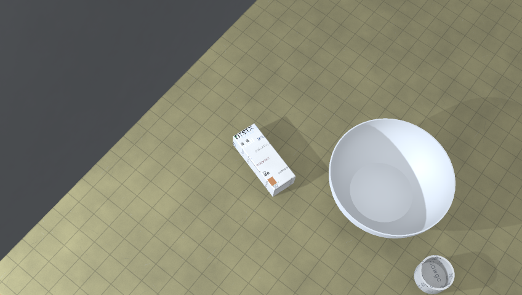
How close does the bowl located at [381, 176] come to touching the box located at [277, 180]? 4.4 cm
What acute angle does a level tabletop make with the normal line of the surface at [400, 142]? 33 deg
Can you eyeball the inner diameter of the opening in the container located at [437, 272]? 3.7 cm
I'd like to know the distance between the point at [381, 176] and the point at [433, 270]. 13.1 cm
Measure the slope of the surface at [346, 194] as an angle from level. 42 deg
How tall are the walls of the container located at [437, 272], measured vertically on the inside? 2.2 cm
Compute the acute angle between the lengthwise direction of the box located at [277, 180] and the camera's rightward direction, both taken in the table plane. 54 deg
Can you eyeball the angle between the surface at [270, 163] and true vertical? 90 deg
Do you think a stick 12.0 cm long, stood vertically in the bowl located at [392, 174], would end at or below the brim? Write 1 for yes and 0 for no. 0
